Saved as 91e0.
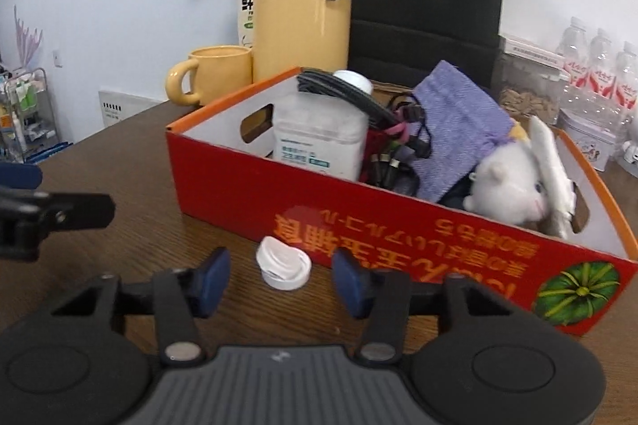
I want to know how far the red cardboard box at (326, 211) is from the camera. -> It's 7.2 inches away.
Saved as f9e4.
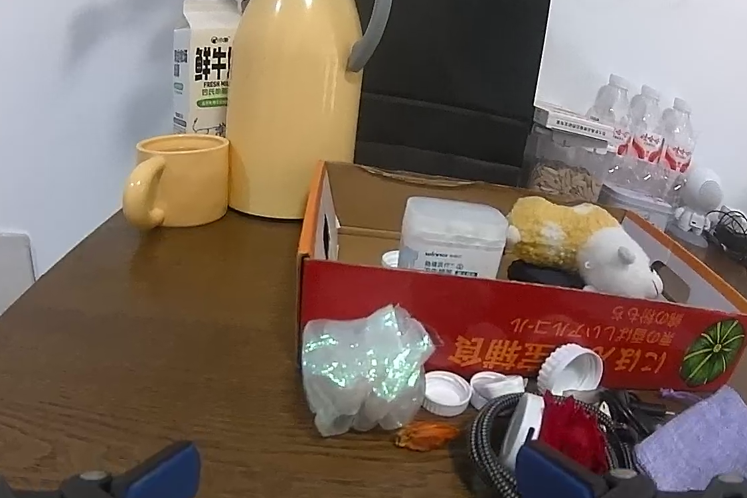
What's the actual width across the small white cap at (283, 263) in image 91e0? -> It's about 1.4 inches across.
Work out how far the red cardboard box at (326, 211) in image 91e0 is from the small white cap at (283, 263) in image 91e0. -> Just about 1.6 inches.
